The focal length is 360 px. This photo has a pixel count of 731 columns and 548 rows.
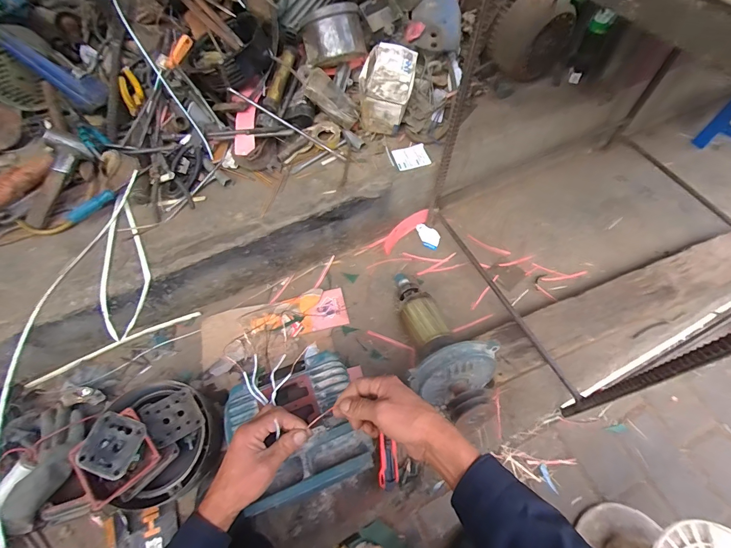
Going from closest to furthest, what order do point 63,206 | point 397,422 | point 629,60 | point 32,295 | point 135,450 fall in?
point 397,422, point 135,450, point 32,295, point 63,206, point 629,60

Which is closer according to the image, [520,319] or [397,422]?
[397,422]

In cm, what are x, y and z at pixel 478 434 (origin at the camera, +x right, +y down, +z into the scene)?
(21.5, 30.7, 68.4)

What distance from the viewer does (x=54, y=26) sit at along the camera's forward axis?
1002 mm

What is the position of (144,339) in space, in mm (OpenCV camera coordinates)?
(-492, 145, 797)

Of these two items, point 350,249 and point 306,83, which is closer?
point 306,83

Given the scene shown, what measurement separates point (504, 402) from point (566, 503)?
293mm

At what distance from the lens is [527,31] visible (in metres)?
0.798

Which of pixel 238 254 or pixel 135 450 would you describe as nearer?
pixel 135 450

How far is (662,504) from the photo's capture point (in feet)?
2.771

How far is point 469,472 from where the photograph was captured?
361 mm

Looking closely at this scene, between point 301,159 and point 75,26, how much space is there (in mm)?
930

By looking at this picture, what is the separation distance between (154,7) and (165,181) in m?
0.432

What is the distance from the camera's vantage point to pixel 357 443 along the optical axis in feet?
1.778

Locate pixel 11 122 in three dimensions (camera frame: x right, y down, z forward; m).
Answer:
(-0.902, -0.386, 0.911)

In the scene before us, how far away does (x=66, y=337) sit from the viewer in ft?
2.356

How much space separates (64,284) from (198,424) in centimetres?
37.6

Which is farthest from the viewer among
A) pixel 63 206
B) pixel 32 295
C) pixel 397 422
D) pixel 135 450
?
pixel 63 206

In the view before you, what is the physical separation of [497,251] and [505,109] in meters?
0.359

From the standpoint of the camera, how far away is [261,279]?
2.790 ft

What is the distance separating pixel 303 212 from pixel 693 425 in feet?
3.417

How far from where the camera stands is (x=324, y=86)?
2.577 feet

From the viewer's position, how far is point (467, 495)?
0.355 meters
